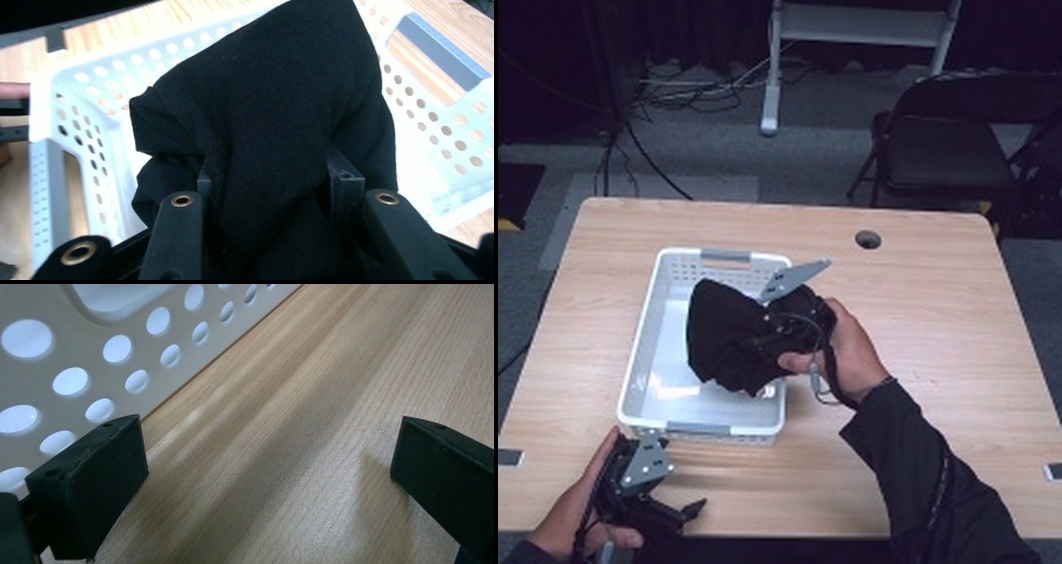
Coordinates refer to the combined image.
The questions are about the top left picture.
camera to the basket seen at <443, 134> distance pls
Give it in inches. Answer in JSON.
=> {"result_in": 8.3}
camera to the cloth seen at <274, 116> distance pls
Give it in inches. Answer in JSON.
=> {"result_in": 2.9}
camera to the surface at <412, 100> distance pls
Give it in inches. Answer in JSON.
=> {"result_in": 8.8}
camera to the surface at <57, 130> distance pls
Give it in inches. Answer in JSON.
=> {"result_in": 6.8}
